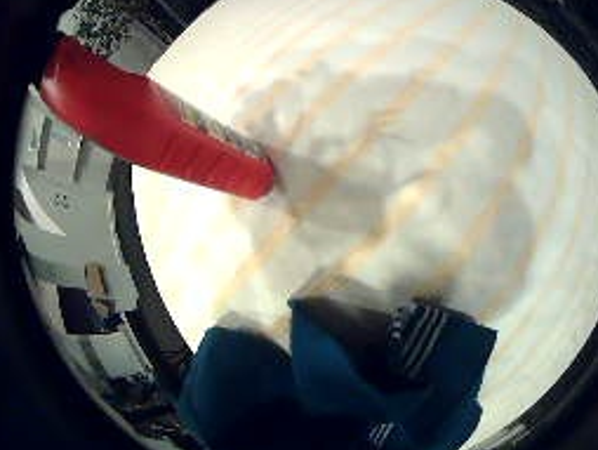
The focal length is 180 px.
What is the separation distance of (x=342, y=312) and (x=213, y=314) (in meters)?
0.164

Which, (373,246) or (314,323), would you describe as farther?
(373,246)

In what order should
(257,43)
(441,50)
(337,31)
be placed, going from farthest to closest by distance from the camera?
(257,43) → (337,31) → (441,50)

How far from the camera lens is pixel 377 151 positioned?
0.136 meters

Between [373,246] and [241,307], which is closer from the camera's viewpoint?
[373,246]

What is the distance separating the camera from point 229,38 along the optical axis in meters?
0.251

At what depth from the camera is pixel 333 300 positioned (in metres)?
0.152

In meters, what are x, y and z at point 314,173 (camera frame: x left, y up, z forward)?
(-0.013, 0.048, 0.159)

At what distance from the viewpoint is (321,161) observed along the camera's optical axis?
0.157 m

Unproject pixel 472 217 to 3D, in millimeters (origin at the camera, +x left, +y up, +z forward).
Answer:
(-141, -2, 104)

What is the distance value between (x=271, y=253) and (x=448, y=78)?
0.864ft

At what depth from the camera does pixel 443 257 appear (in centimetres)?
11.5

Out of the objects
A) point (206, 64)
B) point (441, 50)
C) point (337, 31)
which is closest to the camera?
point (441, 50)

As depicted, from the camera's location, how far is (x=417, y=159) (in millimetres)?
122

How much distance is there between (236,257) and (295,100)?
18.8 centimetres

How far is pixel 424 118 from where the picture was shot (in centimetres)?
11.6

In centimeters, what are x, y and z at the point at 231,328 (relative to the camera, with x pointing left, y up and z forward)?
(8.3, -12.6, 20.1)

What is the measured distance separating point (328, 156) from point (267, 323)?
180 mm

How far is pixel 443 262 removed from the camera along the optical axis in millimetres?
115

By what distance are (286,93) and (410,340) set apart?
0.272m

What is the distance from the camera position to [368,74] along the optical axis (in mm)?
136

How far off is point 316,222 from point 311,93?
143 millimetres

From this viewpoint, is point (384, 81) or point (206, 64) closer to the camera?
point (384, 81)
